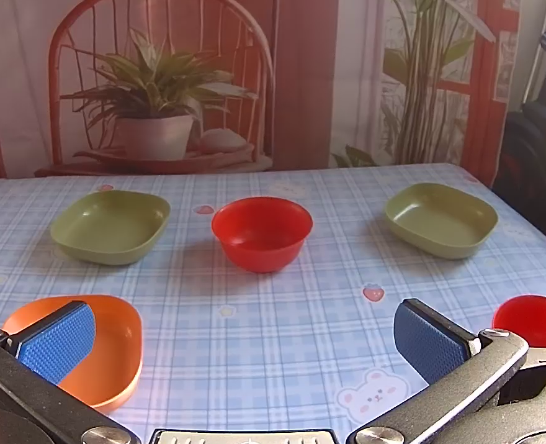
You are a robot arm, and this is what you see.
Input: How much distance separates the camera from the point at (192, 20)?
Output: Roughly 72.7 centimetres.
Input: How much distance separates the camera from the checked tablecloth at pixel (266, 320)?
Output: Roughly 47.9 centimetres.
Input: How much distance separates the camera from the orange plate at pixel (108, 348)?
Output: Roughly 42.9 centimetres.
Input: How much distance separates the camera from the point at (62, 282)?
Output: Roughly 51.2 centimetres.
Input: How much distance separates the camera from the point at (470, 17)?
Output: Roughly 76.8 centimetres.
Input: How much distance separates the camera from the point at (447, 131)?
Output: Roughly 88.7 centimetres.
